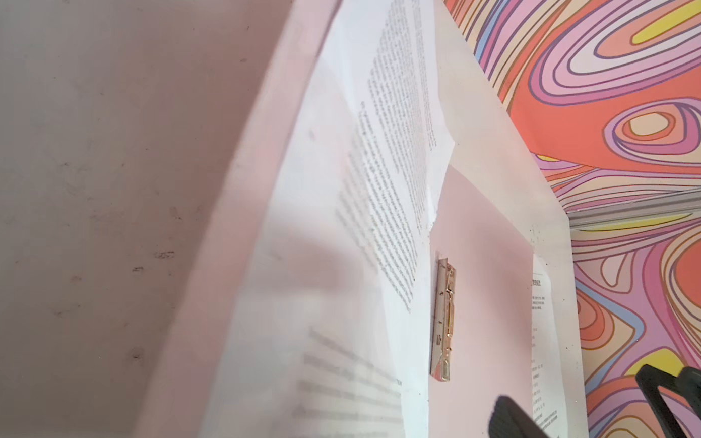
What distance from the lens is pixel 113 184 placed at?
5.42 inches

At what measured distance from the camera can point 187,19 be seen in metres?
0.173

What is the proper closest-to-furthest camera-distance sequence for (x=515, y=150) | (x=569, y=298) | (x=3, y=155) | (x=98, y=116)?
(x=3, y=155) < (x=98, y=116) < (x=515, y=150) < (x=569, y=298)

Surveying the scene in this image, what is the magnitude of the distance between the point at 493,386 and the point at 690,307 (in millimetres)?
605

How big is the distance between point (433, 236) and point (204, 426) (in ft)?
0.856

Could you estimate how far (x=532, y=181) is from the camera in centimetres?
62.0

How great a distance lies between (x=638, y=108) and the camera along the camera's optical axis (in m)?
0.572

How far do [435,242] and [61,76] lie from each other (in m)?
0.275

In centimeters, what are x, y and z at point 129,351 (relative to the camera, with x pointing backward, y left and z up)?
(-13.2, 8.6, -4.8)

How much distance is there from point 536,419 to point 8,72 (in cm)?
57.1

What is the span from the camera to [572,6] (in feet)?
1.496

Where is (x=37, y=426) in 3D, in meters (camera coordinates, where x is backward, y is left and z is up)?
(-0.110, 0.102, -0.063)

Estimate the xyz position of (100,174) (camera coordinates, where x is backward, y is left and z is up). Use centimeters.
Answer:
(-13.5, 9.9, 1.6)

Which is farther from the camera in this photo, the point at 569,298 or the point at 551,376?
the point at 569,298

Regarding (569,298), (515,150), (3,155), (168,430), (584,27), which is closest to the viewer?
(168,430)

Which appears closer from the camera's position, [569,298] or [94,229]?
[94,229]

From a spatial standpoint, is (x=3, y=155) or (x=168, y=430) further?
(x=3, y=155)

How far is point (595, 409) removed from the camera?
0.696 meters

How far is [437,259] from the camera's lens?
315mm

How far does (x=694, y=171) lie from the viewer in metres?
0.675

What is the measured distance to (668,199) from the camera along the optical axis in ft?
2.439

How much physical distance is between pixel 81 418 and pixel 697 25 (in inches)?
28.27
